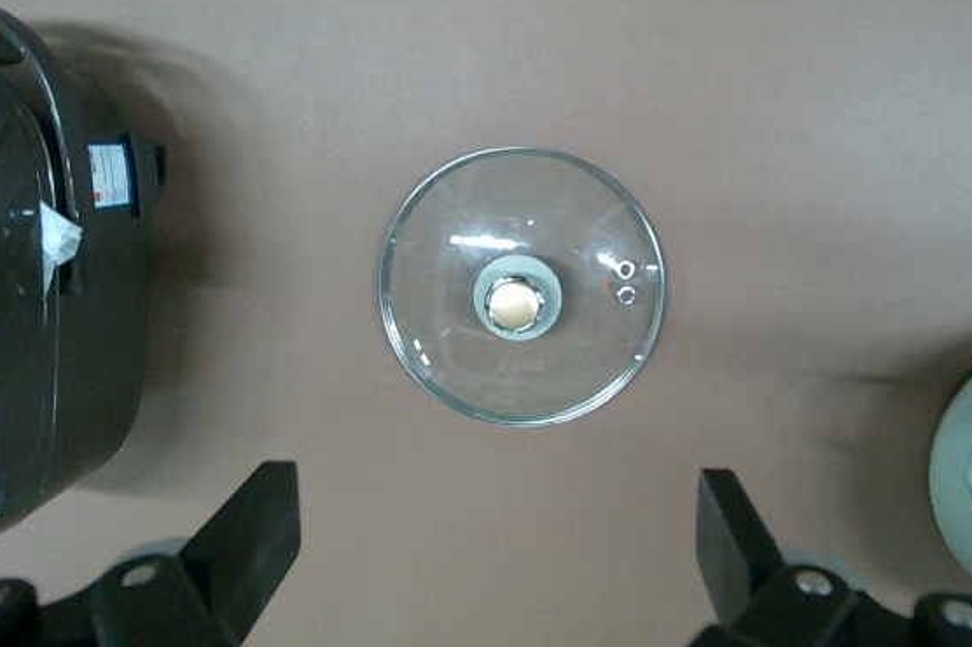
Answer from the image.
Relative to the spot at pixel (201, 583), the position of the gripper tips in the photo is higher.
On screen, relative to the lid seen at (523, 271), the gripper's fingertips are lower.
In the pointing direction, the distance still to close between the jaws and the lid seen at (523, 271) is 37.8 cm.
